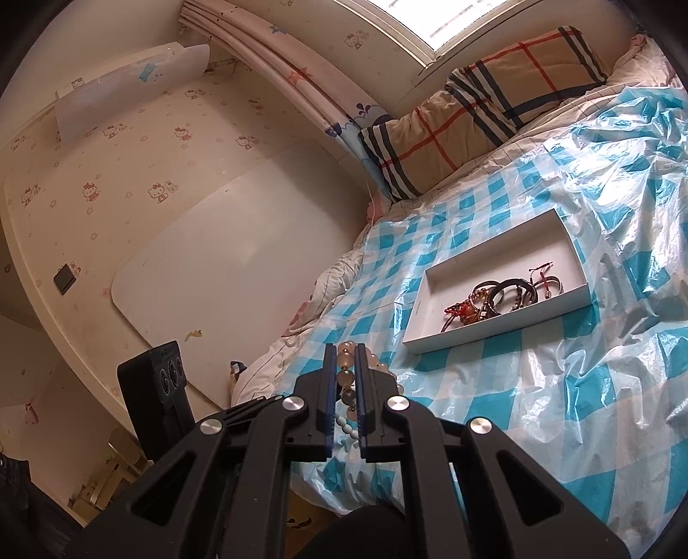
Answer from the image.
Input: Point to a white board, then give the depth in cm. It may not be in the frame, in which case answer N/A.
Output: <223, 266>, 92.3 cm
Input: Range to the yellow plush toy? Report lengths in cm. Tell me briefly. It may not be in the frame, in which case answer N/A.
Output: N/A
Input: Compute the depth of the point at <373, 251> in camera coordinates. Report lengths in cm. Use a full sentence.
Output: The image puts the point at <373, 251> at a depth of 96.4 cm.
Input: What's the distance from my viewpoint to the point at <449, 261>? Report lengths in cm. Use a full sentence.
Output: The point at <449, 261> has a depth from the camera of 47.9 cm.
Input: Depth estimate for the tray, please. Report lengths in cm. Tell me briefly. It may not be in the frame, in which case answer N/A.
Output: The camera is separated from the tray by 36.7 cm.
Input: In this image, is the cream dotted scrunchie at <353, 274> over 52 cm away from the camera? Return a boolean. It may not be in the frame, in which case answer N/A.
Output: N/A
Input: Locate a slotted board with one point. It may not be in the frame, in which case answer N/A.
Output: N/A
